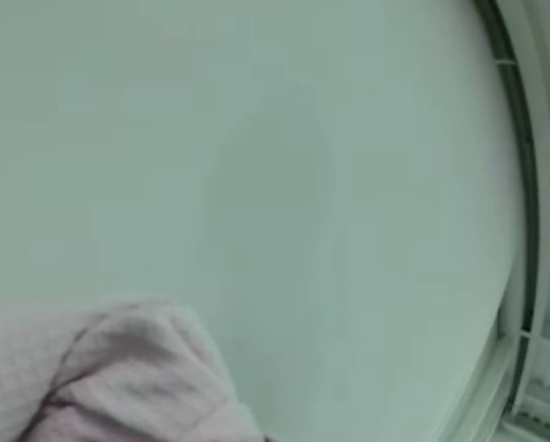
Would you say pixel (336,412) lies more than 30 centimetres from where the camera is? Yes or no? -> Yes.
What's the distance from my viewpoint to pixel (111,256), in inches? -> About 12.0 inches.
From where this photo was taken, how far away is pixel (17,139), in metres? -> About 0.249 metres.
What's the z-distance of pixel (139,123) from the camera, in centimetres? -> About 33.7 centimetres.
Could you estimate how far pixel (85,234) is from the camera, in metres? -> About 0.287 metres.
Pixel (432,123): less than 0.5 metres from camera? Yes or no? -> No.
